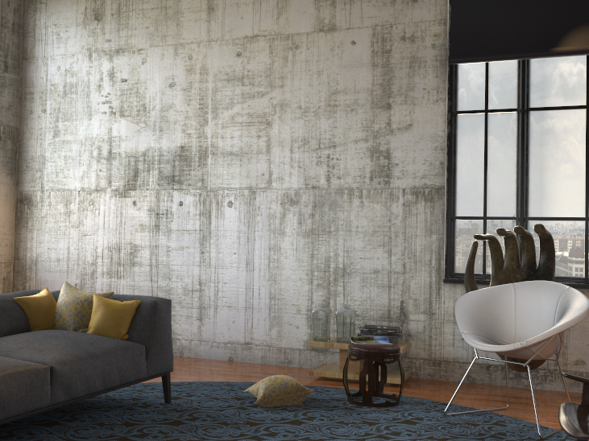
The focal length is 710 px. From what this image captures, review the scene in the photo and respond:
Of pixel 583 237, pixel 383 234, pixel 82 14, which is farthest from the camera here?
pixel 82 14

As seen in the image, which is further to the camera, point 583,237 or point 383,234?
point 383,234

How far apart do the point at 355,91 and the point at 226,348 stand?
3.04 meters

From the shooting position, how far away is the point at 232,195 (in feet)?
25.4

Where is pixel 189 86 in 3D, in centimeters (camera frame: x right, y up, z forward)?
(-118, 151, 796)

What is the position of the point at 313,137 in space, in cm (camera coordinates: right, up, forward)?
(20, 87, 747)

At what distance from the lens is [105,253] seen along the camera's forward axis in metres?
8.22

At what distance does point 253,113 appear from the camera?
7.70 metres

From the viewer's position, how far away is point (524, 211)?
686cm

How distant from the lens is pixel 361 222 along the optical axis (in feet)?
23.9

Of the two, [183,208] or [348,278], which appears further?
[183,208]

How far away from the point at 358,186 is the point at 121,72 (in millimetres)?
3169

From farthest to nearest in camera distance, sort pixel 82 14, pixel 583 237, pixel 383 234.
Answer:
1. pixel 82 14
2. pixel 383 234
3. pixel 583 237

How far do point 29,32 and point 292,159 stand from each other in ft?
12.7

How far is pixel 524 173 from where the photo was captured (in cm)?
687

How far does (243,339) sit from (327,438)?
3.06 metres

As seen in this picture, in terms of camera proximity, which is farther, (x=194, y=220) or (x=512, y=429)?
(x=194, y=220)

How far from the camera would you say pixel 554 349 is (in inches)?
206

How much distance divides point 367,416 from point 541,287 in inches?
66.0

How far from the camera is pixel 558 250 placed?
678 centimetres

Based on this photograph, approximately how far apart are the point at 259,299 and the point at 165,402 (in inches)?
89.3

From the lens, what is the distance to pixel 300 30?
24.8 feet

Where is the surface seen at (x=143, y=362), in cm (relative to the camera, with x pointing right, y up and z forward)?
(-109, -102, 508)
